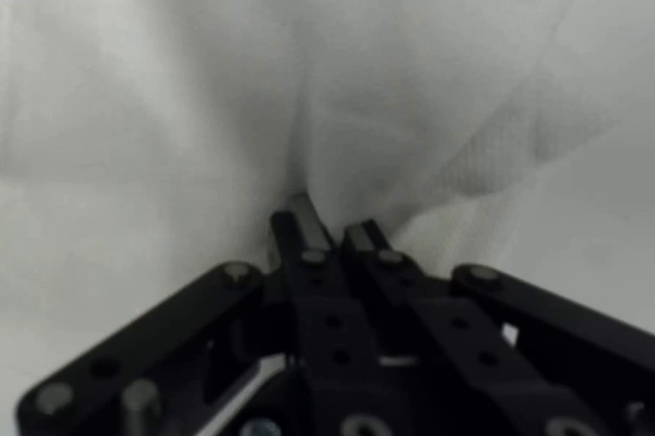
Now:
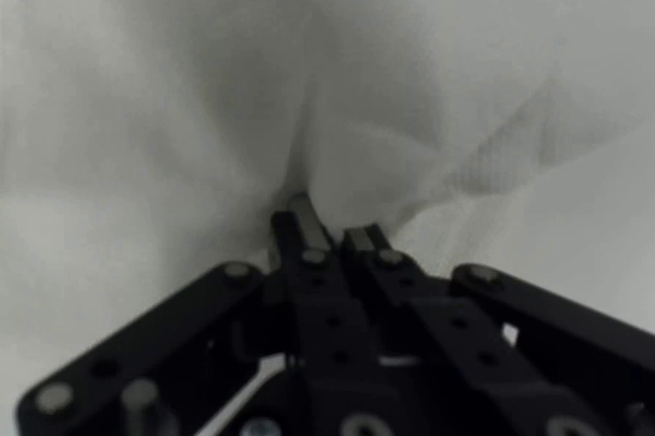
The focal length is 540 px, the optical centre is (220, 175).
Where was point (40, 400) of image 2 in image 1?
on the gripper
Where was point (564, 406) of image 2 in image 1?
on the gripper
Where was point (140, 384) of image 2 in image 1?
on the gripper
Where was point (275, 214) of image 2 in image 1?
moved
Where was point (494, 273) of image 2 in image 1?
on the gripper
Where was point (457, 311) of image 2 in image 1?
on the gripper
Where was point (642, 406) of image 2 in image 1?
on the gripper
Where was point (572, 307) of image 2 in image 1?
on the gripper
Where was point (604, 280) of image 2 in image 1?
out of view
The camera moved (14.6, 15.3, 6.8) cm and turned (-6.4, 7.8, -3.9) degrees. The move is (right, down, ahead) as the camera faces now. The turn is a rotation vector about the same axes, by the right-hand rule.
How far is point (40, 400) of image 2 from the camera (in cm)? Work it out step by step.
In image 1: it moves with the camera, so can't triangulate
Depth by eye ≈ 8.3 cm
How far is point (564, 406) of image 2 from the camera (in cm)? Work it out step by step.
In image 1: it moves with the camera, so can't triangulate
Depth by eye ≈ 7.6 cm
